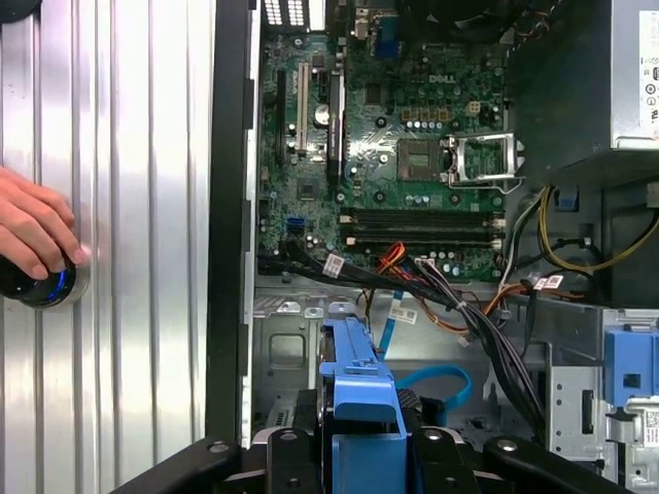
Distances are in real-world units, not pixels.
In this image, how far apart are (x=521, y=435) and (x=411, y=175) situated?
26.4 centimetres

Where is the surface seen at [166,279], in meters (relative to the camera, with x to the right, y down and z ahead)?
(-0.165, 0.029, 0.419)

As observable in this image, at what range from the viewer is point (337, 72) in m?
0.34

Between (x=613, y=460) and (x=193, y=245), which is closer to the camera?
(x=613, y=460)

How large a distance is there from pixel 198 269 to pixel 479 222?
0.28 m

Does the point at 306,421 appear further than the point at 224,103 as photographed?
No

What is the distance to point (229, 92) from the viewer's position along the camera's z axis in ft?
0.81

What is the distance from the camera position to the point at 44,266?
365mm

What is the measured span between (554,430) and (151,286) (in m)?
0.37

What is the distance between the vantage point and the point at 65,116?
0.42 m

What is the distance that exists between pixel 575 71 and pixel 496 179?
0.11 meters

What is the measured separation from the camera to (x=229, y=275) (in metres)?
0.24

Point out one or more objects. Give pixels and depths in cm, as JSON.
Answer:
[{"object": "round black knob", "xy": [40, 286], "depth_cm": 37.2}]

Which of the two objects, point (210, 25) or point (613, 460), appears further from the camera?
point (210, 25)

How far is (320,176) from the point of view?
0.41m

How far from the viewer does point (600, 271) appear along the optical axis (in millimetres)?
408

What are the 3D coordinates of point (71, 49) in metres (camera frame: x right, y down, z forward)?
(-0.266, -0.210, 0.420)

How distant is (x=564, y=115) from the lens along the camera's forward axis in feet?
1.05
